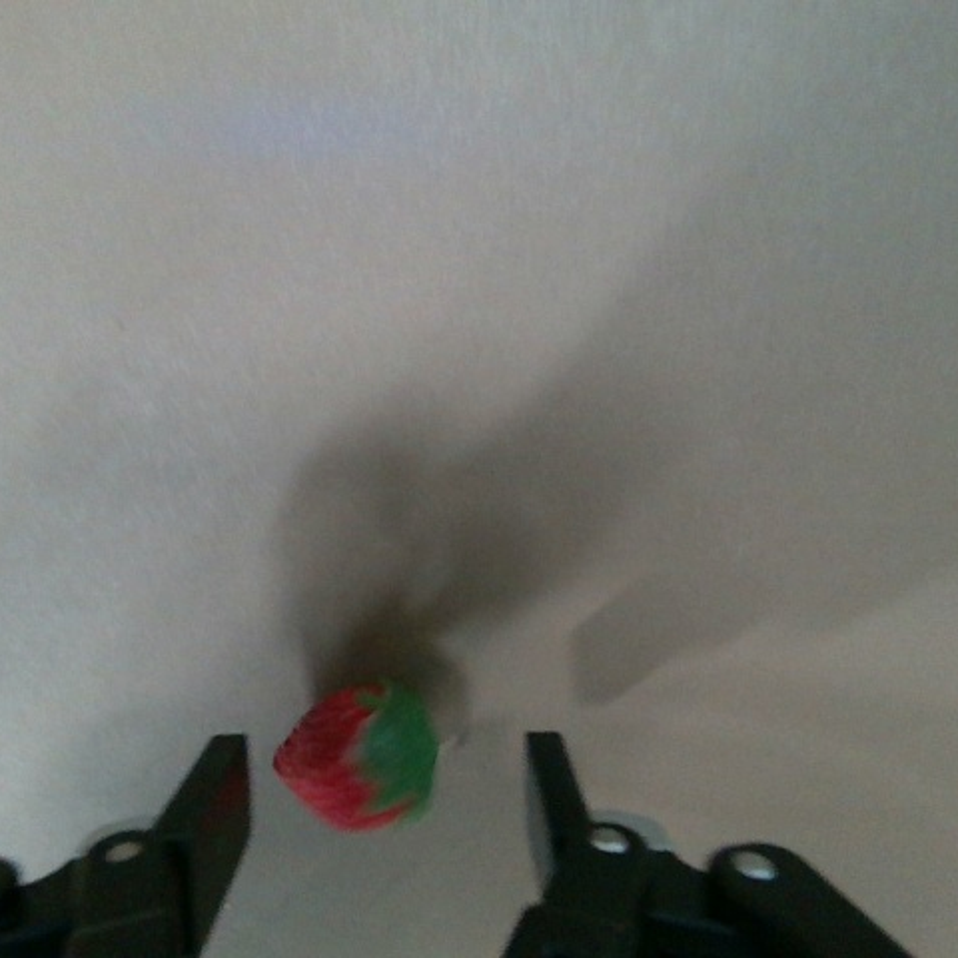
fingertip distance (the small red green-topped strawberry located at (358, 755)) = 1.7 centimetres
